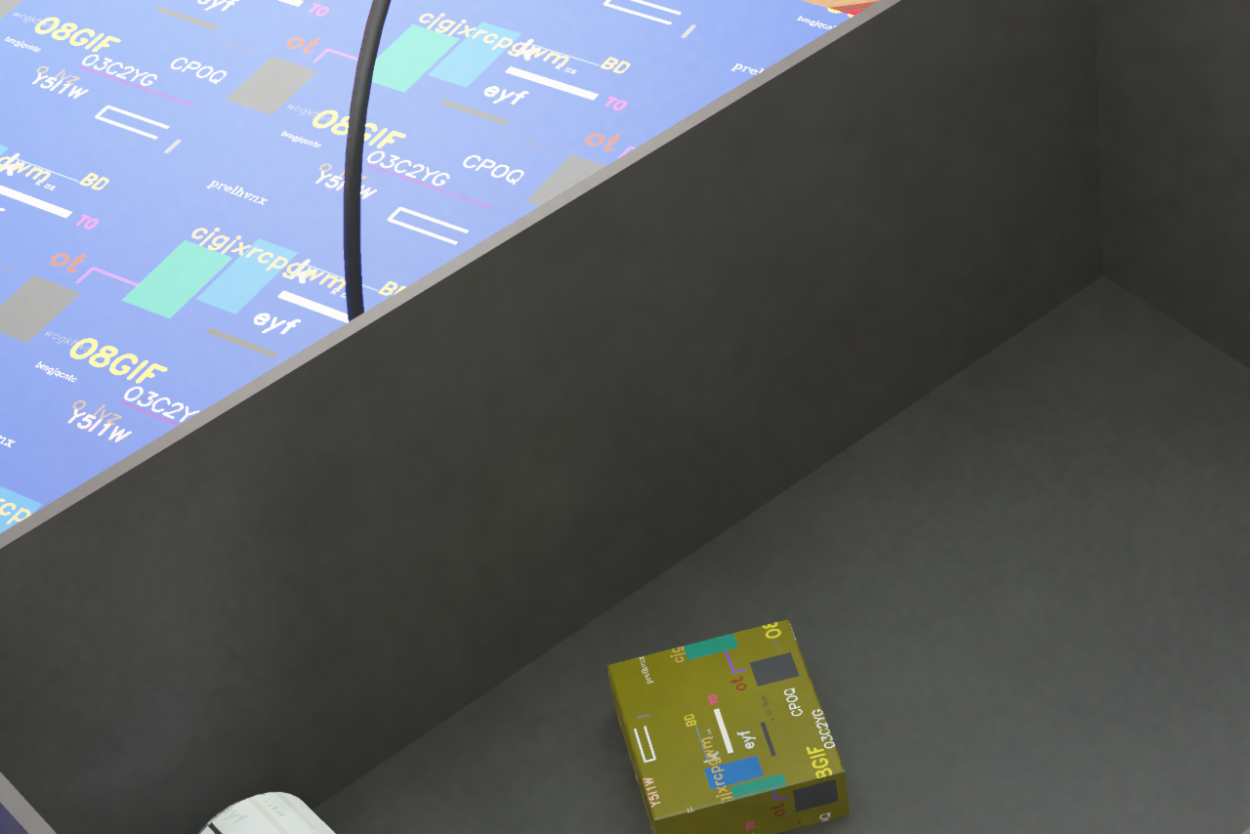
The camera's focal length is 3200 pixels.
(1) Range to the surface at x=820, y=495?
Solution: 1.40 m
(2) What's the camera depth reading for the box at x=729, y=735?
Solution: 1.27 m
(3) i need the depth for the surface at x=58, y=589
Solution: 1.15 m
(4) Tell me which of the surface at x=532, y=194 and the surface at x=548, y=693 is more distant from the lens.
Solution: The surface at x=532, y=194
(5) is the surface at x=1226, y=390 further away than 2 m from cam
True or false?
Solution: False
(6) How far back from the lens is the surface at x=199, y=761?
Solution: 1.24 m
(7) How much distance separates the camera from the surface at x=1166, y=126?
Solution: 1.38 m
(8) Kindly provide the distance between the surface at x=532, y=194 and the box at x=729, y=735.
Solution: 0.40 m
